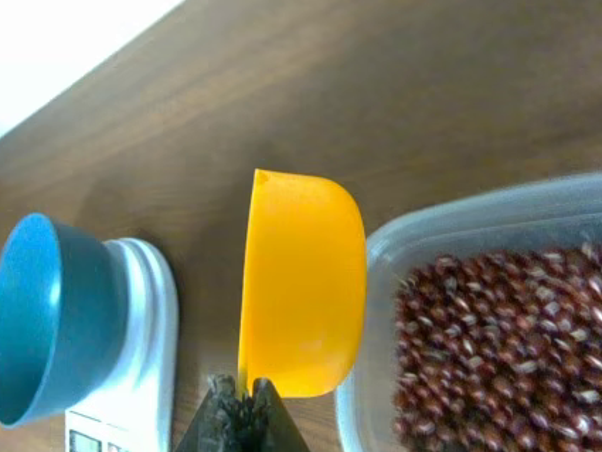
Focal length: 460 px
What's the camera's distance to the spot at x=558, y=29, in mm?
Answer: I'd estimate 240mm.
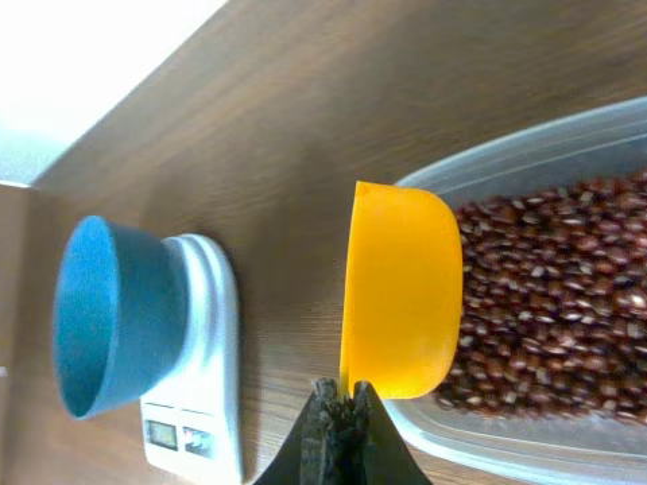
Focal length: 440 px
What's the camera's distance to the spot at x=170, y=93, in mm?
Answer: I'd estimate 560mm.
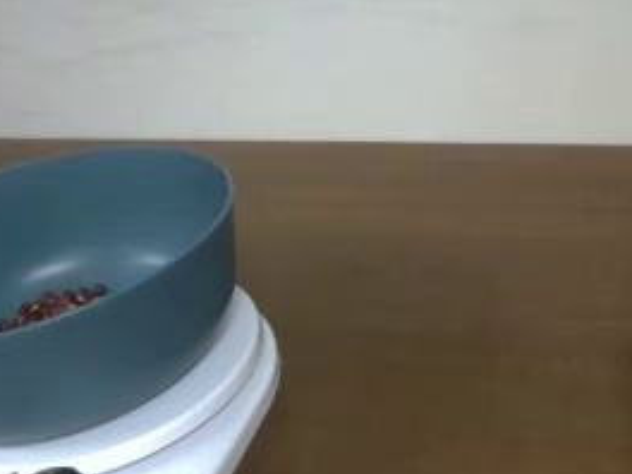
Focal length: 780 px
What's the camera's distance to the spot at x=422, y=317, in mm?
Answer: I'd estimate 429mm.
